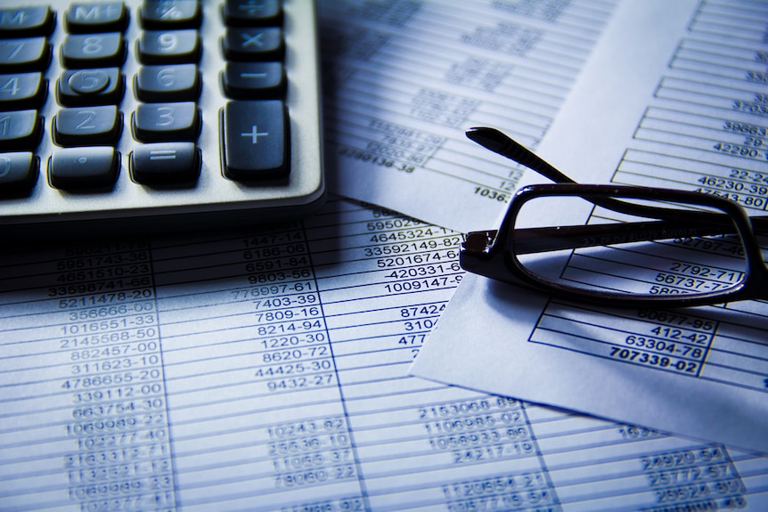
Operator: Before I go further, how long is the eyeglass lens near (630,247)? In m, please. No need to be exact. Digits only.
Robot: 0.05
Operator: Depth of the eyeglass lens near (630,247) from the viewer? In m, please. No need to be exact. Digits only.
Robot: 0.22
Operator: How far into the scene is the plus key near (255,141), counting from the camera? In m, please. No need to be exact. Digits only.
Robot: 0.23
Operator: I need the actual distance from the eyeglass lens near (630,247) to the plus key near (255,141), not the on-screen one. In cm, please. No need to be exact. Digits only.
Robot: 8
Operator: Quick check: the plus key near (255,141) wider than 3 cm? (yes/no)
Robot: no
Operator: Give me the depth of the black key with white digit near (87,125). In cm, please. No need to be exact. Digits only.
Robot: 23
